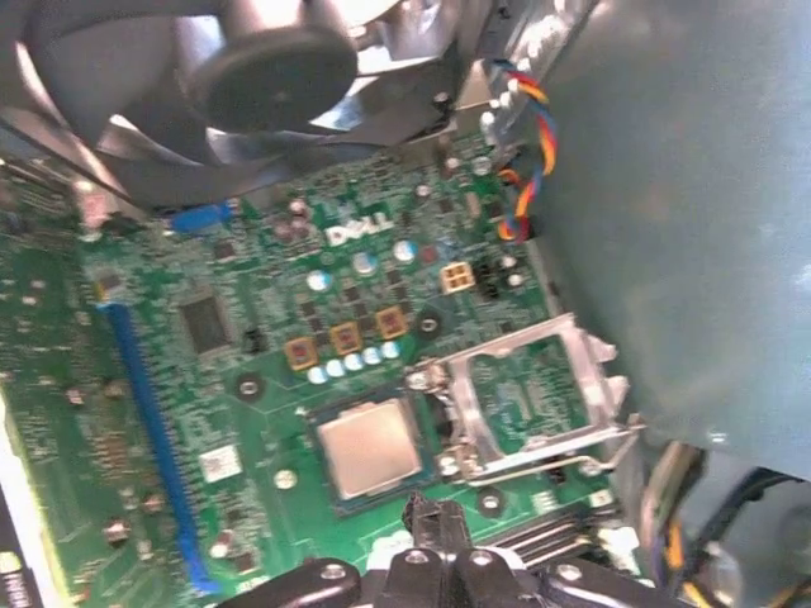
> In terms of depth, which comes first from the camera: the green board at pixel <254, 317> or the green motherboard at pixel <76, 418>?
the green motherboard
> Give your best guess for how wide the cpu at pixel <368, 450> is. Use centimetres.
3.5 cm
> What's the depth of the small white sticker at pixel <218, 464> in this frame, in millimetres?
195 mm
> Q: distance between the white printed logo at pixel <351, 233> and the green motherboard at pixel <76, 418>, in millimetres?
115 mm
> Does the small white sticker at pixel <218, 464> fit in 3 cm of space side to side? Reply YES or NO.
YES
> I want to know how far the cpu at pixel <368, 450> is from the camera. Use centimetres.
19.4 cm
